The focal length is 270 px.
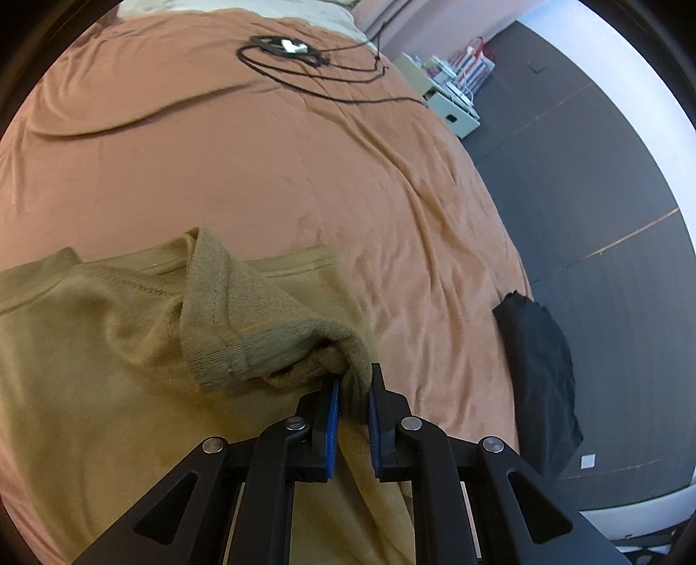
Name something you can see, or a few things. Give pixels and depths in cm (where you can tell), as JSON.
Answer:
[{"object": "cable", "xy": [303, 74]}, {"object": "black cloth", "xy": [539, 374], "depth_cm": 30.3}]

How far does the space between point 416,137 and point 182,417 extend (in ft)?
1.31

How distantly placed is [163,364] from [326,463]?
0.309ft

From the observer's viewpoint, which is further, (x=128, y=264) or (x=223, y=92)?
(x=223, y=92)

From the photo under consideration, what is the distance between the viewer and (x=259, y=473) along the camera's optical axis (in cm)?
5.4

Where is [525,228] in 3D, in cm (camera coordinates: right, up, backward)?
(81.1, 33.6, -102.2)

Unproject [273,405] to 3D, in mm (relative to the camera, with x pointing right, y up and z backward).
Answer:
(-39, -53, -126)

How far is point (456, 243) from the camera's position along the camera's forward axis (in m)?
0.30

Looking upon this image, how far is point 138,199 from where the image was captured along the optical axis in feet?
0.42

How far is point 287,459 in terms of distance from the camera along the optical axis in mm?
62

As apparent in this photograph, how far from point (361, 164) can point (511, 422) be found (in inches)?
13.84

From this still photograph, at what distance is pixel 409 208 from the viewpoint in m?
0.28

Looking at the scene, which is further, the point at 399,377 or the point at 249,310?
the point at 399,377

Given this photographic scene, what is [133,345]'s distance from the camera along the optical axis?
3.87 inches

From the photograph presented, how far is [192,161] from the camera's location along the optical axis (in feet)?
0.52

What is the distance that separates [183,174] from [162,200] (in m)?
0.03

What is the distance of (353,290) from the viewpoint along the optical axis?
19.5 centimetres

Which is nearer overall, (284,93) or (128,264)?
(128,264)
